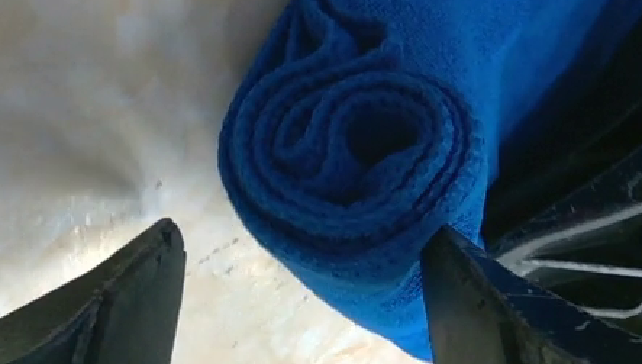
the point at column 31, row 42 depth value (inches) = 4.4
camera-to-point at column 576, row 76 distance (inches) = 7.9
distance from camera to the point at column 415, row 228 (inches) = 5.5
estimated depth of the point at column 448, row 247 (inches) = 5.0
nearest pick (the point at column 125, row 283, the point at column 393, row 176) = point at column 125, row 283
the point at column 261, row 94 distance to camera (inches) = 5.5
